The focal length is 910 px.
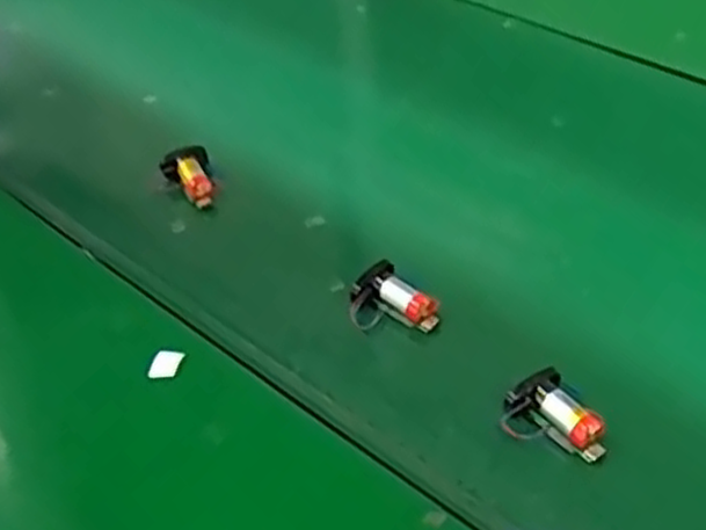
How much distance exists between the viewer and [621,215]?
0.546 meters

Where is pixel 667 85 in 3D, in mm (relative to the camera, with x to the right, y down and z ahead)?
(227, -130, 651)

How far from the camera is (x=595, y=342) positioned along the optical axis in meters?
0.477

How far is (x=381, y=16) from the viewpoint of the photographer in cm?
90.5

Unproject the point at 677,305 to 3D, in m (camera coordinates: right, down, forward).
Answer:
(0.177, 0.022, 0.486)

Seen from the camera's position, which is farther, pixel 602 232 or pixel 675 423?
pixel 602 232

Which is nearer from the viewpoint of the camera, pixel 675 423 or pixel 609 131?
pixel 675 423

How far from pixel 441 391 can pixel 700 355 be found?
136 mm

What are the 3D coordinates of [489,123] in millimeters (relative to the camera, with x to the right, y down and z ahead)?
(133, -137, 882)

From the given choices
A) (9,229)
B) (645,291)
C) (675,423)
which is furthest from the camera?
(9,229)

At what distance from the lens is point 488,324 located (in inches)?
19.70

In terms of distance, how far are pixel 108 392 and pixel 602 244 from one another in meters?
0.293

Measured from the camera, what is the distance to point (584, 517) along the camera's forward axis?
1.351 feet

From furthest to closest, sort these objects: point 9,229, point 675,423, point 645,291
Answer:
point 9,229 > point 645,291 > point 675,423

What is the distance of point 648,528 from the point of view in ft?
1.323

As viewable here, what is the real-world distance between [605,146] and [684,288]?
0.458ft

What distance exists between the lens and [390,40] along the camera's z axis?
909mm

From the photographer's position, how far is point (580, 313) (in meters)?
0.492

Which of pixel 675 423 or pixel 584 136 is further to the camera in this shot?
pixel 584 136

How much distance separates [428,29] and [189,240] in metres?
0.411

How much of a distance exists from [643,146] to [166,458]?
1.204ft

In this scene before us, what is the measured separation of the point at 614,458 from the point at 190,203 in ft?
1.093

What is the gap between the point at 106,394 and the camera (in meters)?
0.499
